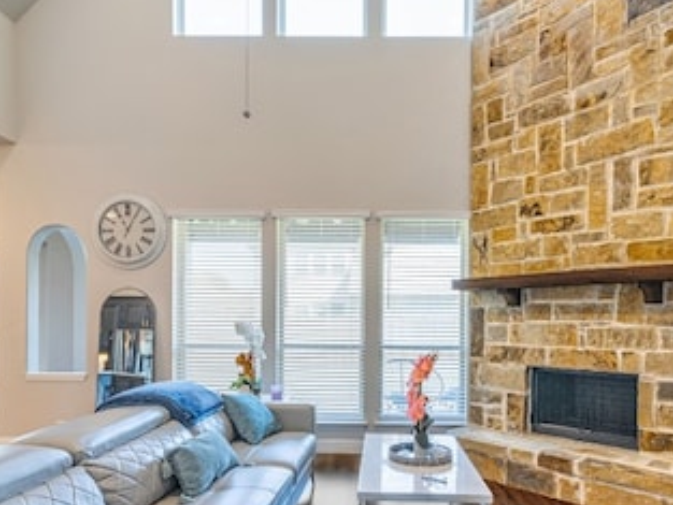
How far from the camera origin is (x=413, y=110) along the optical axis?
5414mm

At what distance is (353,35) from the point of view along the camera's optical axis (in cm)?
557

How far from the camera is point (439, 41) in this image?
545 cm

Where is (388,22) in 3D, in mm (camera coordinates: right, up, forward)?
(491, 2017, 5586)

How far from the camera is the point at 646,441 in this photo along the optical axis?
11.9ft

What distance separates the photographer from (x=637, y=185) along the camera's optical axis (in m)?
3.90

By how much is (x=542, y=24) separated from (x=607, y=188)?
1.49 metres

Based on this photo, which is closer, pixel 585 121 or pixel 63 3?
pixel 585 121

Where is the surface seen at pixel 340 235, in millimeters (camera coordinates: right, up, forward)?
(60, 126, 5444)

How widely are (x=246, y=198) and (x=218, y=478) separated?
3.13 meters

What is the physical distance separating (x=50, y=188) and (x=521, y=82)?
4.20 m

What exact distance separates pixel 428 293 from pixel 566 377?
4.87ft

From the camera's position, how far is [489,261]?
4.94m

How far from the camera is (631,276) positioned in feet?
11.9

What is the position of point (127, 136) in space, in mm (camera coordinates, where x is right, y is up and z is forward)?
(-1847, 995, 5583)

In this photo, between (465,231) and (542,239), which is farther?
(465,231)

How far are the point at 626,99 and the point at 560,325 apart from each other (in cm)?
162

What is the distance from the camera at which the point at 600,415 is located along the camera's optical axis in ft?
13.2

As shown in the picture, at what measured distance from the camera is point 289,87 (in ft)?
18.2

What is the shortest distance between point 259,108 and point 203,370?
2.44m
